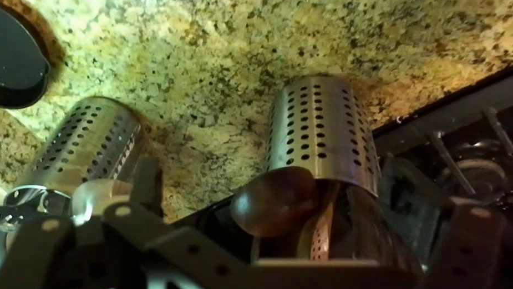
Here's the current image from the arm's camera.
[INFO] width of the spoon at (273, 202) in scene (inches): 2.1
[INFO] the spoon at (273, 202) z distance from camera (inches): 13.3
